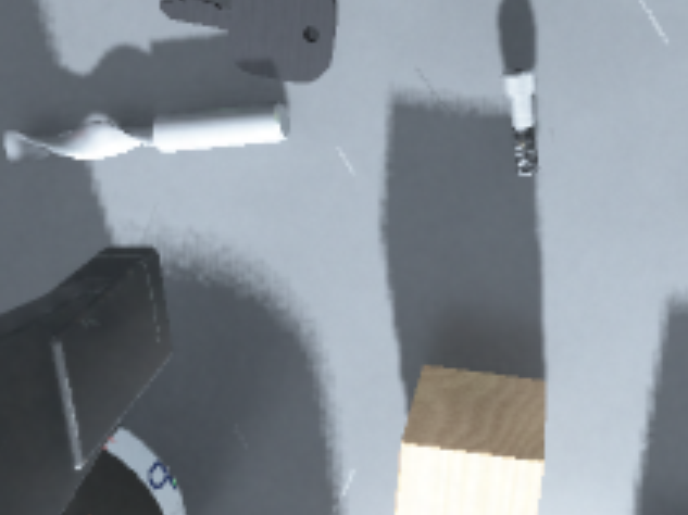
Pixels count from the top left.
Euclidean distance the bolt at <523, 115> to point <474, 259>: 45 mm
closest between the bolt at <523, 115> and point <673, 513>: the bolt at <523, 115>
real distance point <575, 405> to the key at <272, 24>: 135 mm
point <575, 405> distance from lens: 233 mm
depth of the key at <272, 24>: 206 mm
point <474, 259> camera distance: 222 mm
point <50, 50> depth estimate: 227 mm
